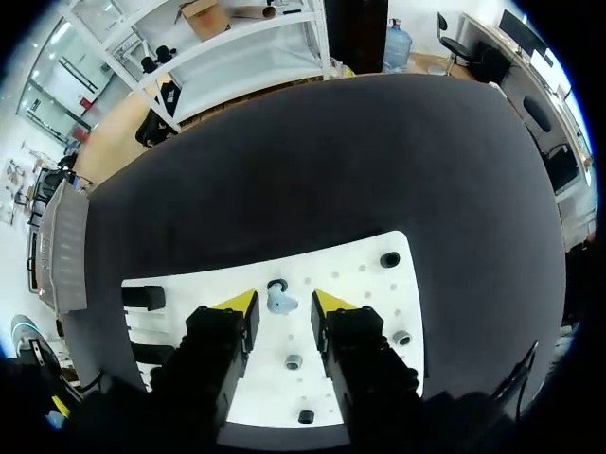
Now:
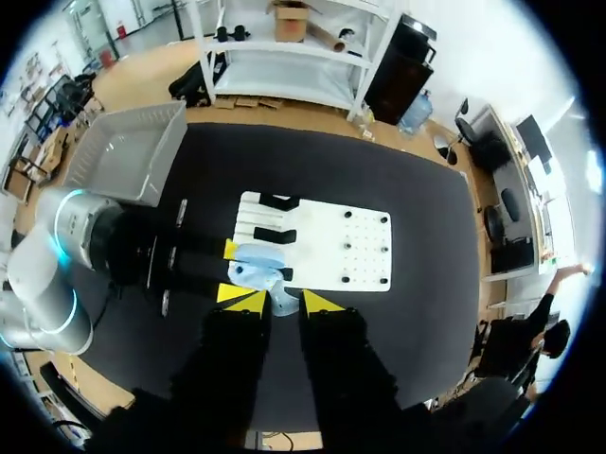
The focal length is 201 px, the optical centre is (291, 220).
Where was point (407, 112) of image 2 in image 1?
[386, 52]
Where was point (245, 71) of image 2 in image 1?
[198, 86]
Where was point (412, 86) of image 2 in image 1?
[377, 24]
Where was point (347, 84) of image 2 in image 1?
[308, 50]
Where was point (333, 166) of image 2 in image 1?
[237, 167]
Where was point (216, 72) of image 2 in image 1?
[170, 102]
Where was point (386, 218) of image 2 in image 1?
[394, 250]
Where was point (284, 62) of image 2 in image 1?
[234, 59]
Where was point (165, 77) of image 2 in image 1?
[133, 128]
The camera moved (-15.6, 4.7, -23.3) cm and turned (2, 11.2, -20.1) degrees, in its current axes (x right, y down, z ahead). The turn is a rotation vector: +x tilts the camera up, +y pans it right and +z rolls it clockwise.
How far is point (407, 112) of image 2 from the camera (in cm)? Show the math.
Match in image 1: (386, 52)
Lens distortion: too large to triangulate
Estimated depth ≈ 133.8 cm
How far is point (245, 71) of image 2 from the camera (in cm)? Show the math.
Match in image 1: (198, 86)
Lens distortion: too large to triangulate
Estimated depth ≈ 133.3 cm
